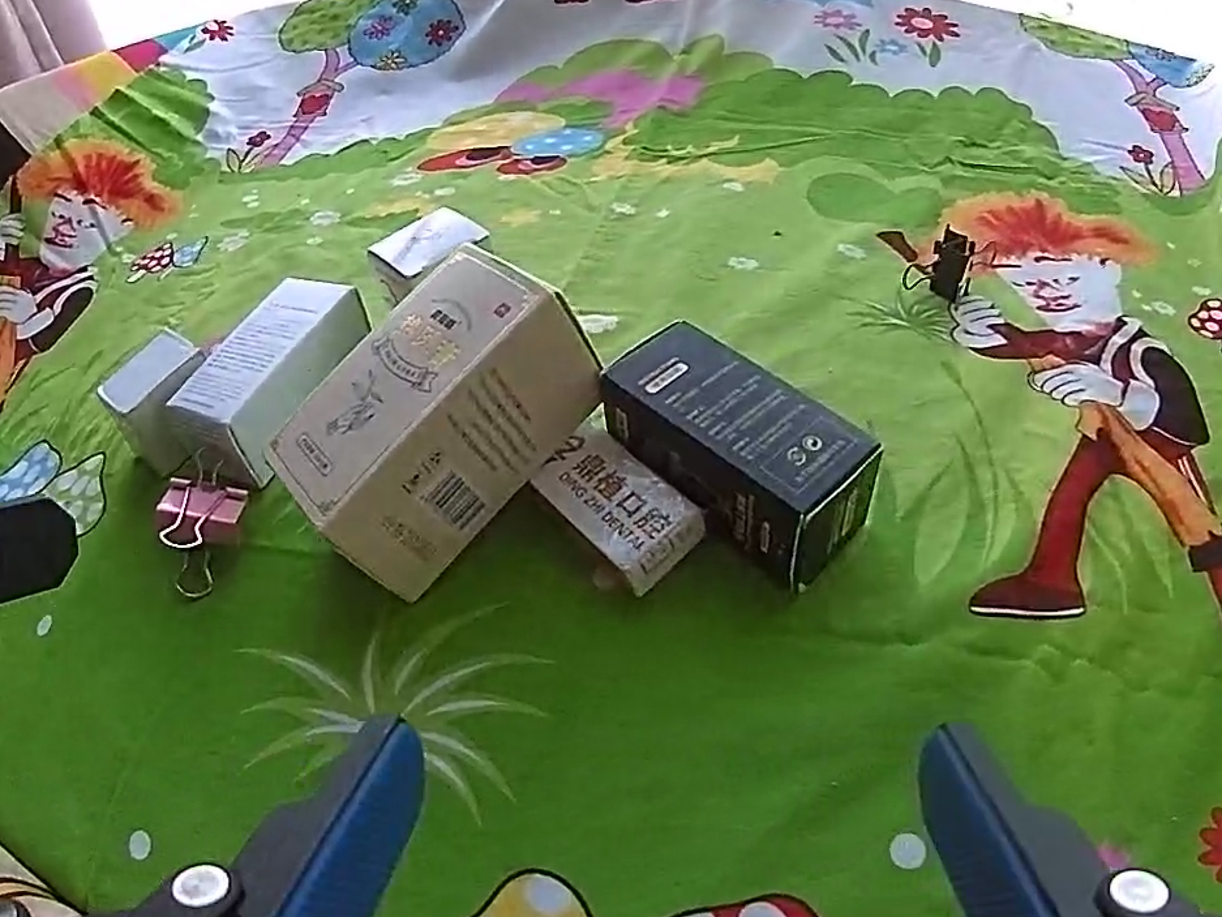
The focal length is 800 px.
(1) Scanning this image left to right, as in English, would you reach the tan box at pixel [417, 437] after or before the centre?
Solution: before
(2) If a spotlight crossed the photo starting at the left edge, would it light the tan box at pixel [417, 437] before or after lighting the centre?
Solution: before
